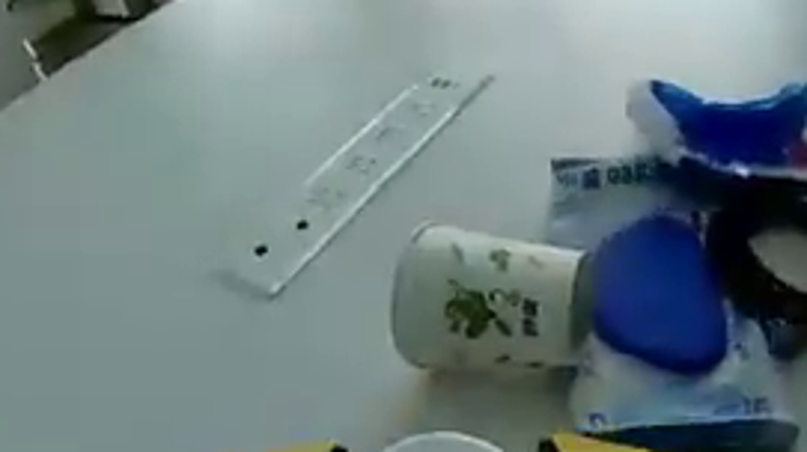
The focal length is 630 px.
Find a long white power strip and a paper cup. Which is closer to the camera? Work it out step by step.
Long white power strip: at (272, 254), depth ≈ 41.1 cm
Paper cup: at (483, 304), depth ≈ 27.2 cm
Depths: 27.2 < 41.1
Closer to the camera: paper cup
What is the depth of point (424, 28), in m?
0.661
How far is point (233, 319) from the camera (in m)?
0.368
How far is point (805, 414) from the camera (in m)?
0.253
